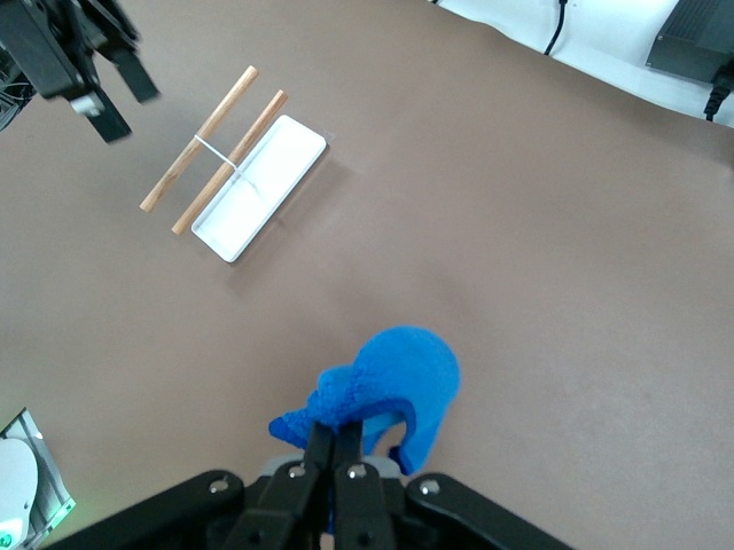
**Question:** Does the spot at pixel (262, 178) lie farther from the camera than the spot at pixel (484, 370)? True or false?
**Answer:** True.

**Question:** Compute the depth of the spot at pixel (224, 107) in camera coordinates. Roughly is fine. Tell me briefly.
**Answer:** 63 centimetres from the camera.

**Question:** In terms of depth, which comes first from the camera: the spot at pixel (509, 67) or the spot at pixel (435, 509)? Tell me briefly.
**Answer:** Pretty sure it's the spot at pixel (435, 509).

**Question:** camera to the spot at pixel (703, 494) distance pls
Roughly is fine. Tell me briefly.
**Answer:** 43 centimetres, roughly.

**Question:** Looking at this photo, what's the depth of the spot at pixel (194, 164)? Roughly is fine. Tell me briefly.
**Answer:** I'd estimate 76 centimetres.

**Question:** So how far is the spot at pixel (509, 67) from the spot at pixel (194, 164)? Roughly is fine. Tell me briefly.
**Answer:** About 53 centimetres.

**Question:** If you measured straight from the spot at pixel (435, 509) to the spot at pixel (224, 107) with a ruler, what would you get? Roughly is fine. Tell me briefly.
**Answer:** 64 centimetres or so.

